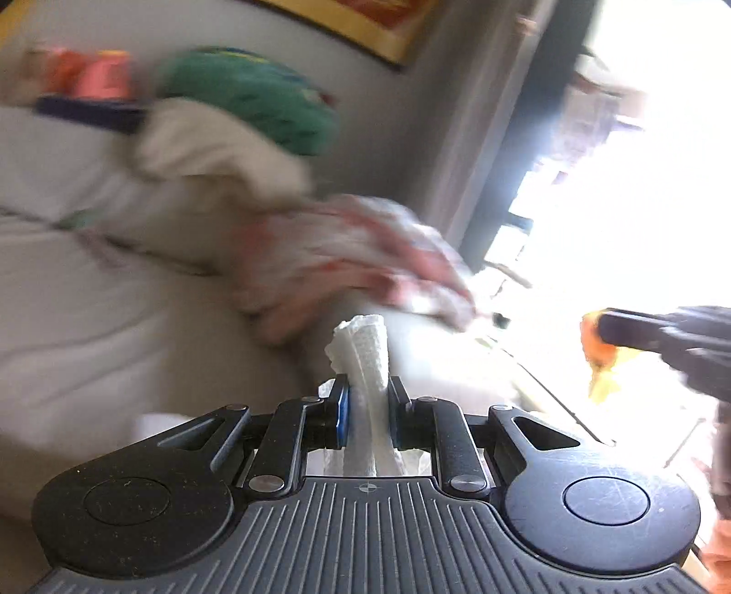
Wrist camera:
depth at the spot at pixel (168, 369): 459 millimetres
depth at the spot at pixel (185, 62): 600 millimetres
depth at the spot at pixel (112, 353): 413 millimetres
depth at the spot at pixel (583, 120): 1437 millimetres
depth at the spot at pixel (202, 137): 657 millimetres
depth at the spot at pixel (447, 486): 61 millimetres
